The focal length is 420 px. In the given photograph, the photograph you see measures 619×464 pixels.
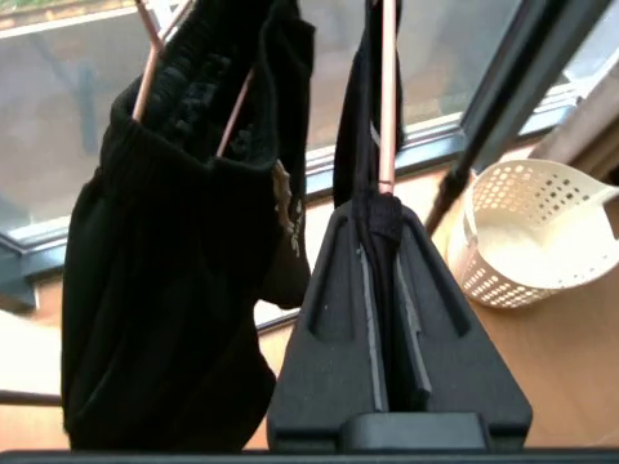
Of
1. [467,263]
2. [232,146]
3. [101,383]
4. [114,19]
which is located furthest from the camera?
[467,263]

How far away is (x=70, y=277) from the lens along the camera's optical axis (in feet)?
0.701

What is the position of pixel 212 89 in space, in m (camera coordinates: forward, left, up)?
(0.327, 0.074, 0.110)

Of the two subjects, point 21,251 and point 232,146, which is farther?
point 21,251

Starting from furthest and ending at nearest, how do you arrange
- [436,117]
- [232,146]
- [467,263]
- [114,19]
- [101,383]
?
1. [436,117]
2. [467,263]
3. [114,19]
4. [232,146]
5. [101,383]

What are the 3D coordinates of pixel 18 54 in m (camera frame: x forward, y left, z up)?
(0.785, 0.519, 0.318)

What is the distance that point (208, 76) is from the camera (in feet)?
1.073

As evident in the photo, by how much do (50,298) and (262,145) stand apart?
4.222ft

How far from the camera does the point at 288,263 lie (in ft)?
2.002

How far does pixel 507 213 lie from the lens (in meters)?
1.329

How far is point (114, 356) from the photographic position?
0.739 ft

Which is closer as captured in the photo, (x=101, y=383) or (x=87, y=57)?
(x=101, y=383)

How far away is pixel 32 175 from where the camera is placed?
1.085 metres

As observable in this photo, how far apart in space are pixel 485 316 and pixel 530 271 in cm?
21.3

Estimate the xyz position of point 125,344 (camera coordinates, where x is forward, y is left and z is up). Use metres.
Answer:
(0.228, 0.097, -0.060)

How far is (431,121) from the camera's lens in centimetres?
145.1

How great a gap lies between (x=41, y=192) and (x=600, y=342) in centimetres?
165.9

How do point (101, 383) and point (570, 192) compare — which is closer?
point (101, 383)

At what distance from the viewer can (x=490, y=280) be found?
104.1cm

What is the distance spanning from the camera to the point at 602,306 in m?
1.258

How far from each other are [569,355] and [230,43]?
4.320ft

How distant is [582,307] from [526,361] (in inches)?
10.63

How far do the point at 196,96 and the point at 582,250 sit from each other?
119.6 centimetres
